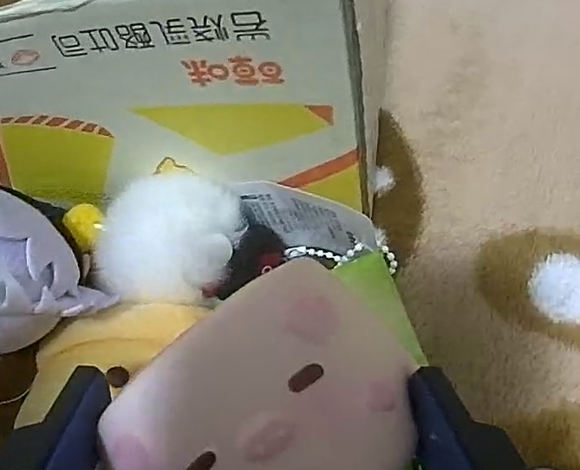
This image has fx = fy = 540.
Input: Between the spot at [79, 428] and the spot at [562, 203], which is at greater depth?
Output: The spot at [562, 203]
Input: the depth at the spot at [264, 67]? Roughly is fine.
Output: 5 in
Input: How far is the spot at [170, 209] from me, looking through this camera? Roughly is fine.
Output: 6 in
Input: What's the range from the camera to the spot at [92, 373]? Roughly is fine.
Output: 4 in
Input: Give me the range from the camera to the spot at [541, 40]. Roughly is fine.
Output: 9 in
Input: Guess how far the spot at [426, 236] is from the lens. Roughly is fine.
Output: 8 in
